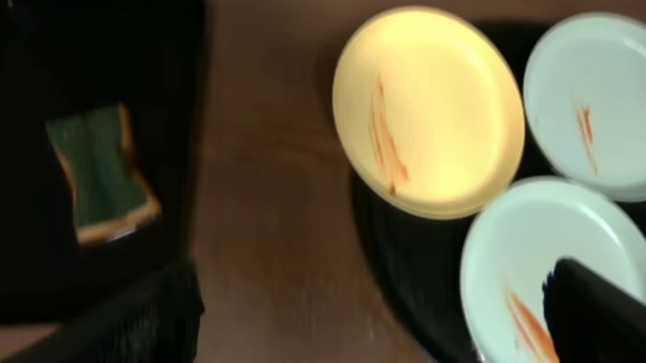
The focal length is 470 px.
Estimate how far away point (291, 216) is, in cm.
38.2
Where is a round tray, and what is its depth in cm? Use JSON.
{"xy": [413, 245], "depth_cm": 38.8}
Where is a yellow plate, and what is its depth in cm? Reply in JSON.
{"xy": [425, 94], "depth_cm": 42.7}
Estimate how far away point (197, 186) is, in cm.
37.6
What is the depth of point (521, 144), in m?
0.419
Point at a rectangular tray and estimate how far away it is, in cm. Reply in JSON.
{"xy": [58, 45], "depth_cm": 39.4}
